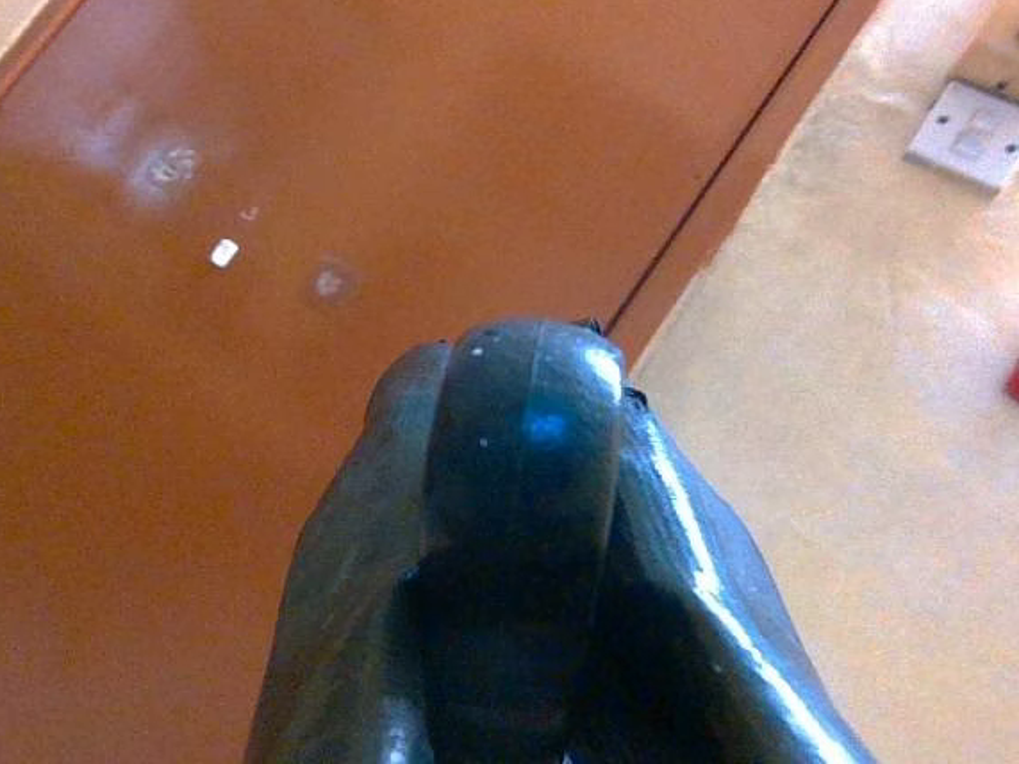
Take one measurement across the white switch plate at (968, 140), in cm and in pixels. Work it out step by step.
Physical size ≈ 8.5 cm
Edge pixels: (956, 174), (987, 92)
Size in pixels = √((987 - 956)² + (174 - 92)²) = 88 px
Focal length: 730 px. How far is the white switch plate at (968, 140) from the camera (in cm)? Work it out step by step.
Distance from the camera = focal length · physical size / size in pixels = 730 · 8.5 / 88 = 70.5 cm
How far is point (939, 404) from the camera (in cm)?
63.9
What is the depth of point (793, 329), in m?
0.679
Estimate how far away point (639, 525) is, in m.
0.062
